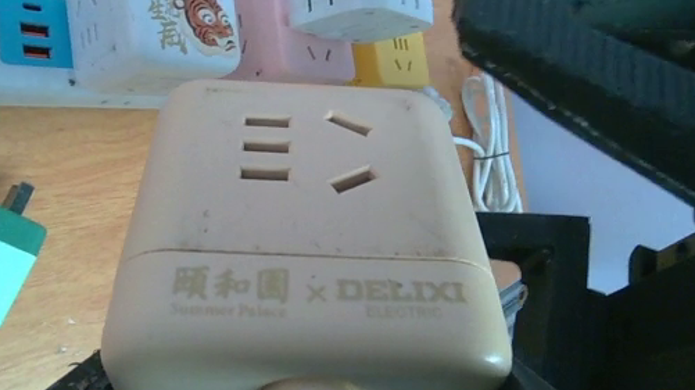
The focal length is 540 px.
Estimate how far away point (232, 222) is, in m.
0.078
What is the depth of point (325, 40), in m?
0.294
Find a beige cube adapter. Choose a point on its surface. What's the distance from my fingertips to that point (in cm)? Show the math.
Where the fingertips would meet: at (300, 377), depth ≈ 9.5 cm
Beige cube adapter: at (305, 328), depth ≈ 6.8 cm
Forward = object depth − fingertip depth = 6.8 − 9.5 = -2.7 cm
Right of the fingertips ≈ 0.1 cm
Down from the fingertips ≈ -1.6 cm
Total distance = √(forward² + right² + down²) = √((-2.7)² + 0.1² + (-1.6)²) = 3.1 cm
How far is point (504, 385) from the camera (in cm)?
7.6
